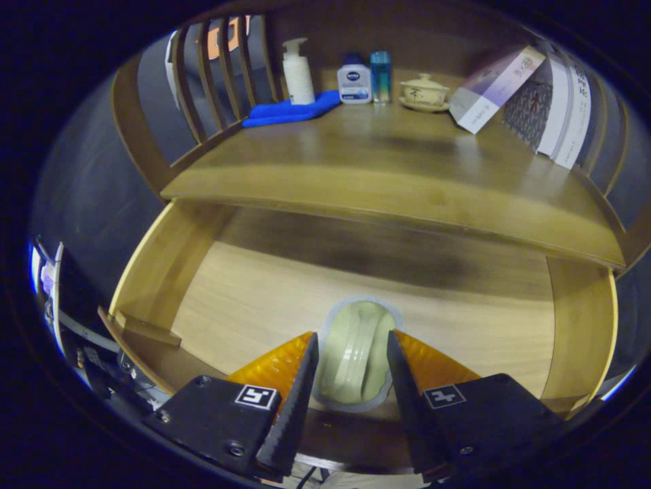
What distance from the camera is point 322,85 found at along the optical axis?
32.6 centimetres

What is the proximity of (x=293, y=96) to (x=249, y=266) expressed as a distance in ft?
1.089

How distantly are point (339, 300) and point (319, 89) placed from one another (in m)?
0.443

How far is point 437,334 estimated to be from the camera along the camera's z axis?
171 millimetres

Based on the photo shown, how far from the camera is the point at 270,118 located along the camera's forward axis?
0.287m

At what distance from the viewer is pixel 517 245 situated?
10.2 centimetres

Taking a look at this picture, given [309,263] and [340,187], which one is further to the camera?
[309,263]

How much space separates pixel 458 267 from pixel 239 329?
0.842ft

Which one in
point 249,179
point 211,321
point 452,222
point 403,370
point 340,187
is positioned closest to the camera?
point 403,370

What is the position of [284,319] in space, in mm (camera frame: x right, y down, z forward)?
(-43, 86, 207)

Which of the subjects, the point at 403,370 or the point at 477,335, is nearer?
the point at 403,370

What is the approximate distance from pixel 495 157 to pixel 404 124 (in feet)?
0.415

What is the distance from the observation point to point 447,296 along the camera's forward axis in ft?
0.642

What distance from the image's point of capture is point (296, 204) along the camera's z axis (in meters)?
0.150

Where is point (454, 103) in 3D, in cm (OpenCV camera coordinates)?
(19.0, -25.8, 22.3)

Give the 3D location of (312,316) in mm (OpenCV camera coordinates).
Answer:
(-14, 81, 206)

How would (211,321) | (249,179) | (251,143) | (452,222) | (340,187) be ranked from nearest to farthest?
(452,222), (340,187), (249,179), (211,321), (251,143)

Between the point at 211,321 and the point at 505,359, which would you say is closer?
the point at 505,359

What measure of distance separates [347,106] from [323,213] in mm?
307

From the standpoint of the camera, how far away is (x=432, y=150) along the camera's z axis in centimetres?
17.3

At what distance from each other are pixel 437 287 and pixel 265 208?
190 mm

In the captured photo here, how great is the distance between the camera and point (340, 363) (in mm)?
126

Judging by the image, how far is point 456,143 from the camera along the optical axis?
18.1 centimetres
